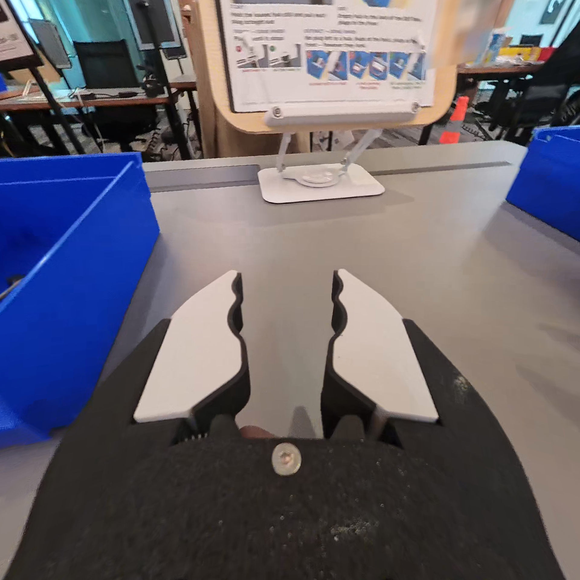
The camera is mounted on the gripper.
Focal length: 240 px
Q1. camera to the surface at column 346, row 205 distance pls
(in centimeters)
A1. The surface at column 346, row 205 sits 41.4 cm from the camera.

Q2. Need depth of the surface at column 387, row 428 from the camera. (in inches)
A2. The surface at column 387, row 428 lies at roughly 2.4 in from the camera.

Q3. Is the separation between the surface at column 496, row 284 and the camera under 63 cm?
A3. yes

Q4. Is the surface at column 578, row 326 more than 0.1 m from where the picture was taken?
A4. yes

